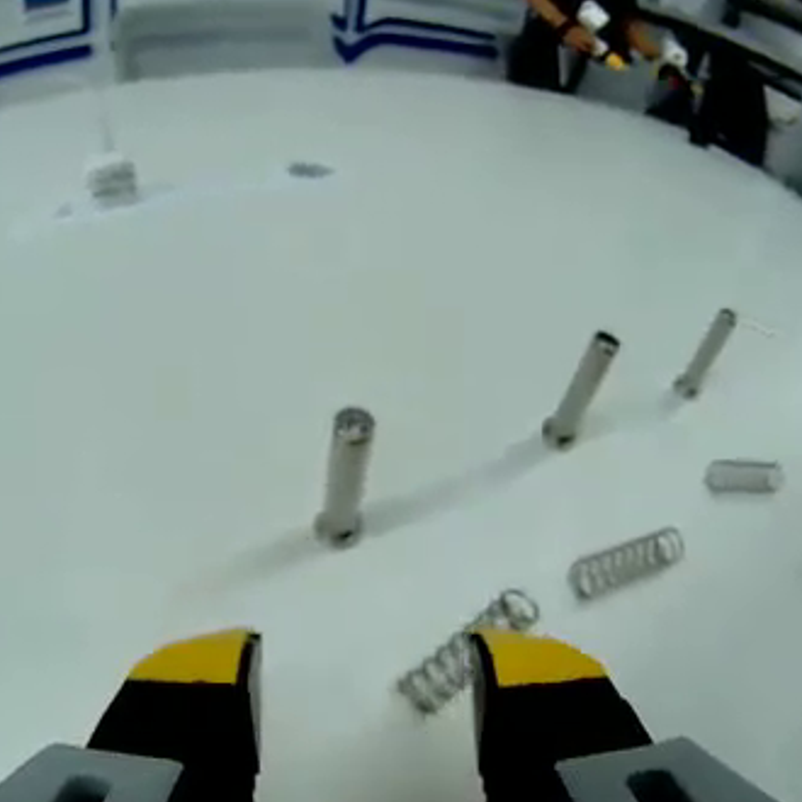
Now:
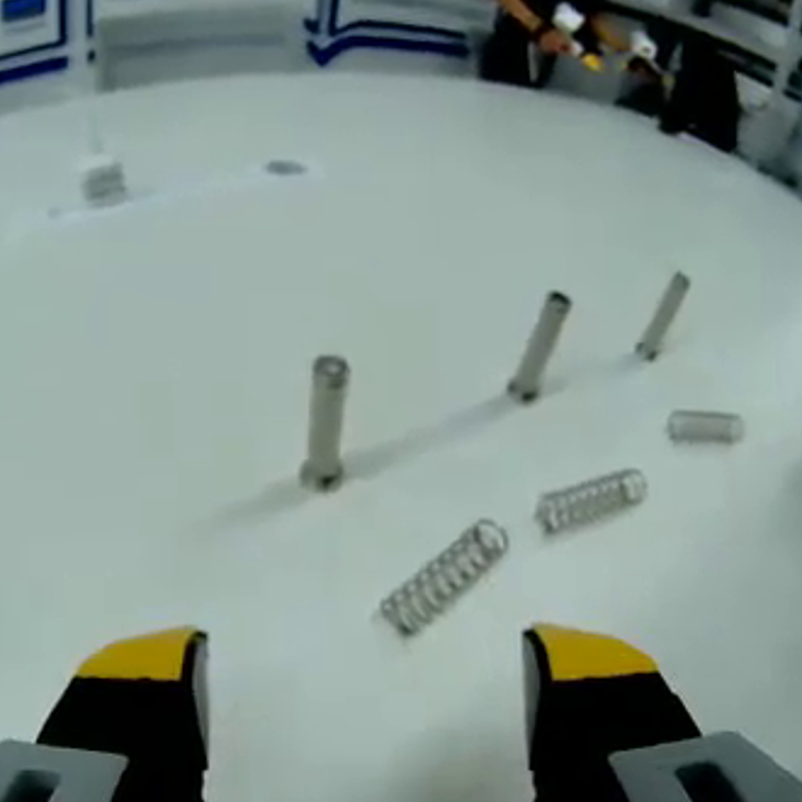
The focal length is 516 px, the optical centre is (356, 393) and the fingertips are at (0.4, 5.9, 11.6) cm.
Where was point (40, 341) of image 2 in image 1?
[38, 356]
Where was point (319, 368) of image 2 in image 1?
[341, 421]
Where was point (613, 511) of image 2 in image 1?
[648, 573]
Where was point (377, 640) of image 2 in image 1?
[394, 714]
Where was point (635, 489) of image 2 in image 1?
[672, 549]
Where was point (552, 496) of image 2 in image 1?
[587, 560]
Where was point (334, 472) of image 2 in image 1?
[351, 527]
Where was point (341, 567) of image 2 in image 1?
[357, 631]
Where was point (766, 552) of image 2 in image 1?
[797, 611]
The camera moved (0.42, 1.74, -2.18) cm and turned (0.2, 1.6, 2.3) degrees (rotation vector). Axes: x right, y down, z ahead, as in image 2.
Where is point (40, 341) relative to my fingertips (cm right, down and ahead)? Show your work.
Match in image 1: (38, 356)
Lens distortion: too large to triangulate
Depth by eye: about 24.6 cm
Right of the camera: about -17.5 cm
Down from the camera: about -2.9 cm
Offset = (right, down, depth) - fingertips = (-17.5, -2.9, 24.6) - (0.4, 5.9, 11.6) = (-17.9, -8.8, 13.0) cm
Between the fingers? no
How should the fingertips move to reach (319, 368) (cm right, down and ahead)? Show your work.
Match in image 1: (341, 421)
Lens distortion: small
With the camera's turn undone = (341, 421) rotated by (-0.2, -1.6, -2.3) degrees = (328, 424)
Disparity in y = 424 - 368 = 56 px
Pixels from centre = 424 - 393 = 31 px
Depth = (focal length * move down - pixels from centre * move ahead) / disparity = (516 * 1.74 - 31 * (-2.18)) / 56 = (897.84 - (-67.58)) / 56 = 965.42 / 56 = 17.2 cm
Right of the camera = (x - centre x) * depth / focal length = (319 - 356) * 17.2 / 516 = -1.2 cm
Down from the camera = (y - centre y) * depth / focal length = (368 - 393) * 17.2 / 516 = -0.8 cm
Offset = (right, down, depth) - fingertips = (-1.2, -0.8, 17.2) - (0.4, 5.9, 11.6) = (-1.6, -6.7, 5.6) cm
Between the fingers? no
